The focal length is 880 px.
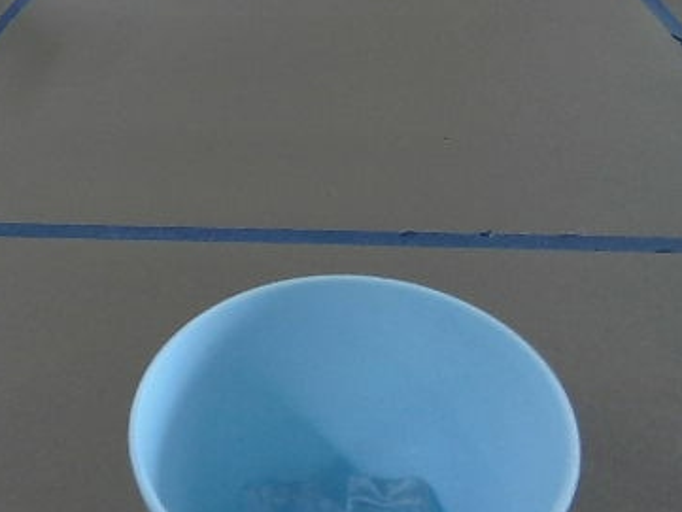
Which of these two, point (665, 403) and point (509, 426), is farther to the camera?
point (665, 403)

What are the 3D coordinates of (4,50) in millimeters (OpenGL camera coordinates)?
(-195, 120, -492)

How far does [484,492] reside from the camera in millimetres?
189

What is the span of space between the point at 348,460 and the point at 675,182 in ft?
0.788

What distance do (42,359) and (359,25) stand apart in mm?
317

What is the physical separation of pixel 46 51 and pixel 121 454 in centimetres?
31.2

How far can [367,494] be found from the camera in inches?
8.05

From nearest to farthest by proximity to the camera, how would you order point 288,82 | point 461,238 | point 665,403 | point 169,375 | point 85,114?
point 169,375 → point 665,403 → point 461,238 → point 85,114 → point 288,82

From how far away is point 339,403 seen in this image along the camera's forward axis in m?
0.198

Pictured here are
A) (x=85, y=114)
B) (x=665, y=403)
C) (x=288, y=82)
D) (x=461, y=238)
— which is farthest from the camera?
(x=288, y=82)

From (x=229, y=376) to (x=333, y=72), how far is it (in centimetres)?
31.3

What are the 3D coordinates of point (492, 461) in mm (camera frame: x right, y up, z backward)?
(30, -42, -184)

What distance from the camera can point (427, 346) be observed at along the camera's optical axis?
0.187 meters

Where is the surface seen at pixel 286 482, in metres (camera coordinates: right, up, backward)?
(-0.013, -0.053, -0.205)

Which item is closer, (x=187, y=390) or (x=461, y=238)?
(x=187, y=390)

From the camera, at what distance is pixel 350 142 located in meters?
0.410

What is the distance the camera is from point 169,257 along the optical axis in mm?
333

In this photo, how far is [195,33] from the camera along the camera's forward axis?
1.689ft

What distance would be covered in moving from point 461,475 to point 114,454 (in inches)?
4.39

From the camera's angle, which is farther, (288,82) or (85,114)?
(288,82)

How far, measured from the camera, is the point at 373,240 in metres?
0.346

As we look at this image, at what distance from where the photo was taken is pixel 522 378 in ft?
0.559

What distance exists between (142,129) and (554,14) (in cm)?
26.9
